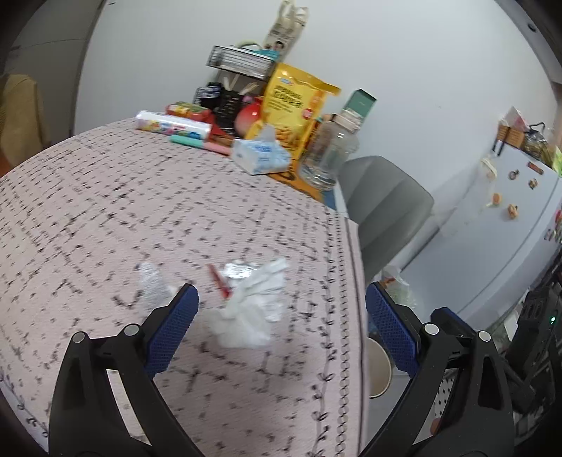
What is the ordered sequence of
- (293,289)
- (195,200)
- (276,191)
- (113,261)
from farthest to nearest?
(276,191) → (195,200) → (293,289) → (113,261)

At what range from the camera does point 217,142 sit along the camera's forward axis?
530 millimetres

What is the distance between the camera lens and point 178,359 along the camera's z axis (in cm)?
14.7

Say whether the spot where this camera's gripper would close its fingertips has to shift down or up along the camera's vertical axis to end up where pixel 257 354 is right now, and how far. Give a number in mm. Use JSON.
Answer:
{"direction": "down", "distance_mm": 93}

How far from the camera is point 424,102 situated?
27.58 inches

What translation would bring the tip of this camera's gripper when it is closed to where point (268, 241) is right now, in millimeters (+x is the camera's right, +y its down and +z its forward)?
(-19, -11, 196)

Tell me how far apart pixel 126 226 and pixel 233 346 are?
19.4 centimetres

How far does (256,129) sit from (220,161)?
22.0 cm

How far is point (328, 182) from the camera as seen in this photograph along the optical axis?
57.5cm

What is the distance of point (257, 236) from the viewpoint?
326 millimetres

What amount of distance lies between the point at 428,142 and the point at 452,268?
627 millimetres

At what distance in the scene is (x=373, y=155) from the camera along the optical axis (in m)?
0.89

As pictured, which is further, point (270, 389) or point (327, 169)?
point (327, 169)

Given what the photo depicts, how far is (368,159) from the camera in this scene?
34.41 inches

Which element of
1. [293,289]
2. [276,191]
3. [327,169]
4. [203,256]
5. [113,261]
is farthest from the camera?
[327,169]

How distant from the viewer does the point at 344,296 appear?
304 mm

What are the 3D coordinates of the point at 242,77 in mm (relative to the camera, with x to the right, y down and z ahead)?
(-143, -559, 673)

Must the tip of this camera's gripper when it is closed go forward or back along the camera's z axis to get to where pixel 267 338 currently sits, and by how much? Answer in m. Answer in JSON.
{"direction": "forward", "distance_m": 0.073}

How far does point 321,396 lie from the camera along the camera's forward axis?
17.0cm

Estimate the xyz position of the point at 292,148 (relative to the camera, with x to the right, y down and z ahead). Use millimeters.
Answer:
(36, -246, 658)

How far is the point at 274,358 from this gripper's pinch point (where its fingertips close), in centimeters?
11.6

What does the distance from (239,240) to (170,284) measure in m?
0.12

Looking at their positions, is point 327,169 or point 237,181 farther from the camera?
point 327,169

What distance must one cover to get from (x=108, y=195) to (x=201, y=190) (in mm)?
161

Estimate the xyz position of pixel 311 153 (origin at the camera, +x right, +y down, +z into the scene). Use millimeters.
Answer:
(82, -193, 557)

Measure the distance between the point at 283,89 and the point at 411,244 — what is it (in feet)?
3.47

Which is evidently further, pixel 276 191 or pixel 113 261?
pixel 276 191
